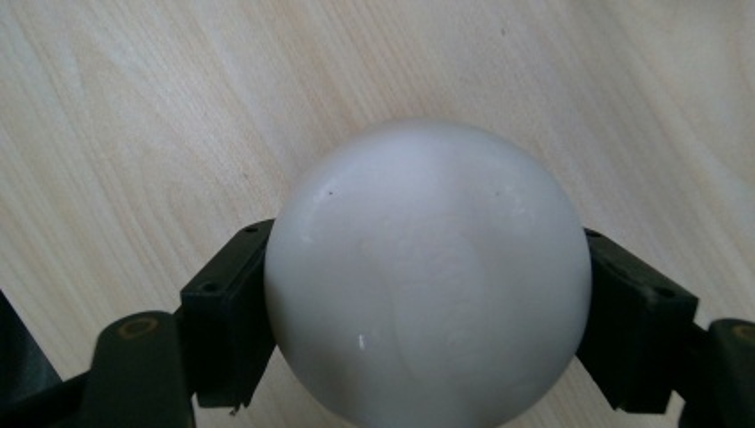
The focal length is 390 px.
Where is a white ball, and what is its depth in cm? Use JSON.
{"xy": [428, 263], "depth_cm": 6.6}
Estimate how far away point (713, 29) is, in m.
0.12
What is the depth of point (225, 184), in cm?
12.8
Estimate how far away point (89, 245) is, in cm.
13.1
